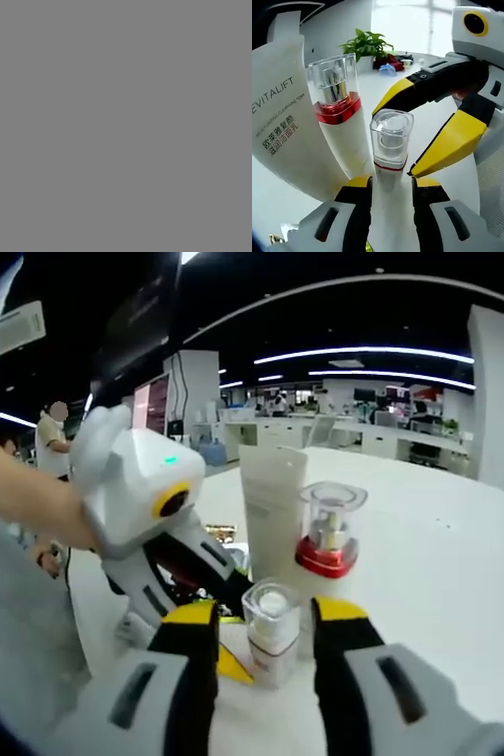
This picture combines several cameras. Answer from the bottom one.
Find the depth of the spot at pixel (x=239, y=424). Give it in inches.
130.9 inches
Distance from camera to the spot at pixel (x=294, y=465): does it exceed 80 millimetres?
yes
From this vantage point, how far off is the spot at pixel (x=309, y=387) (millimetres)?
4861 millimetres
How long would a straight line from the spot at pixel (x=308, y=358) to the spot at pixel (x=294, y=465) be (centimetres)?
568.6 centimetres
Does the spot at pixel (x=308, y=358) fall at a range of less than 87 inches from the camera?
no
